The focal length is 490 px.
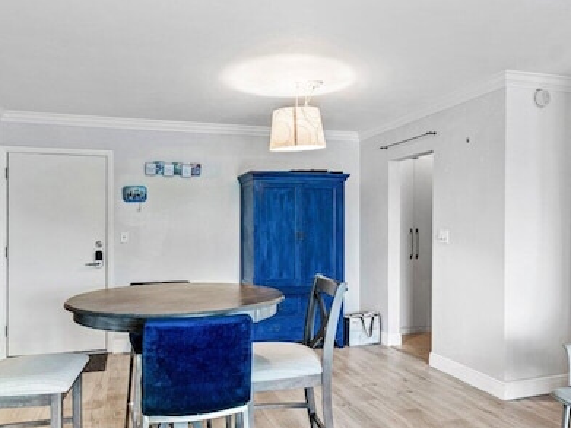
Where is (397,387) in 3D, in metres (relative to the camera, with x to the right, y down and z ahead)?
(0.89, 1.38, 3.81)

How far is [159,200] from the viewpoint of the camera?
16.6 ft

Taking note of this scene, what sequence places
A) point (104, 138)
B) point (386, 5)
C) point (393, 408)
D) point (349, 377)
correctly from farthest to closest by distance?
point (104, 138) > point (349, 377) > point (393, 408) > point (386, 5)

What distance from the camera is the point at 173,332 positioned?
1.78 m

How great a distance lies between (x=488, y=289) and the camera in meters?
3.76

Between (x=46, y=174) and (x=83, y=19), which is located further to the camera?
(x=46, y=174)

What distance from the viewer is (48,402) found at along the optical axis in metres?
2.02

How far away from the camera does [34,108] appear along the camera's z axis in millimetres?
4512

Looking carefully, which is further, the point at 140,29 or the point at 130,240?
the point at 130,240

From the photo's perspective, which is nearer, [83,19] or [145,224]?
[83,19]

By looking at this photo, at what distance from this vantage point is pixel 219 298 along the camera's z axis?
2361 millimetres

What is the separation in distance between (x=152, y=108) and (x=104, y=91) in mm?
620

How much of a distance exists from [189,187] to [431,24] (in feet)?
10.3

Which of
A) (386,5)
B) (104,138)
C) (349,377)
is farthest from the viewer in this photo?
(104,138)

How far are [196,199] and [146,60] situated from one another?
211 cm

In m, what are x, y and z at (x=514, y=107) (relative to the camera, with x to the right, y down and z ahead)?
(1.67, -0.77, 3.63)

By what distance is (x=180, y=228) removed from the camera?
16.8 ft

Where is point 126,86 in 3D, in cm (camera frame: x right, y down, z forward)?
(-125, -99, 385)

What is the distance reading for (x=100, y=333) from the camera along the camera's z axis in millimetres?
4870

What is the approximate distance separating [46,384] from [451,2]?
2592 mm

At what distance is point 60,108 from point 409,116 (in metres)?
3.27

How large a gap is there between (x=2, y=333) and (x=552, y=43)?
16.5 feet

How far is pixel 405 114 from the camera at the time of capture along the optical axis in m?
4.77
